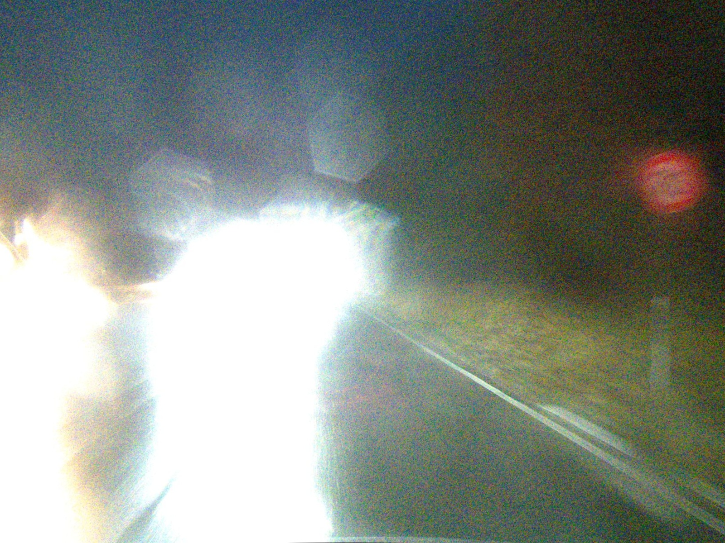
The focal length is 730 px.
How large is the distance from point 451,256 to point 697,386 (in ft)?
87.6

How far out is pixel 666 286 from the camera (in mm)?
12515

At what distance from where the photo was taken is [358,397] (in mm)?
9204

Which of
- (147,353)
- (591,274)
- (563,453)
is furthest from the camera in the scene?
(591,274)

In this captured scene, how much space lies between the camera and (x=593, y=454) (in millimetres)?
6581

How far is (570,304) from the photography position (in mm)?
15671

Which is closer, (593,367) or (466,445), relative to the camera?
(466,445)

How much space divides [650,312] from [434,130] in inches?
1379

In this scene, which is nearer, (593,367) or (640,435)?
(640,435)

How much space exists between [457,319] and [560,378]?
36.3 feet

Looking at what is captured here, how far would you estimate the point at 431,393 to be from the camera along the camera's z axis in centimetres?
960

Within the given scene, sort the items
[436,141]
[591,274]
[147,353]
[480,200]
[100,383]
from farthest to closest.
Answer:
[436,141] > [480,200] > [591,274] > [147,353] > [100,383]

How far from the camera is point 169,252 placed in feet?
202

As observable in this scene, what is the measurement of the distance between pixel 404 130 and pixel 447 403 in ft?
165

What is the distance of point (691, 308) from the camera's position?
11292 millimetres

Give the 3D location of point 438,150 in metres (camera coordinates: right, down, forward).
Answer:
(3.87, -5.88, 37.30)

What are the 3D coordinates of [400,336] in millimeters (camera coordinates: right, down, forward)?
(950, 1567, 18415)

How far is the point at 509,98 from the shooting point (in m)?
21.8

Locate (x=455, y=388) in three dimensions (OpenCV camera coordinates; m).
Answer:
(1.28, 1.55, 10.21)

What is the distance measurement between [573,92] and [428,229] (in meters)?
21.4

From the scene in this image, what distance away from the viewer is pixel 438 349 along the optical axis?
610 inches

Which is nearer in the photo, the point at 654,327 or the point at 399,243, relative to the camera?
the point at 654,327

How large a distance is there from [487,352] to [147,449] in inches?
336
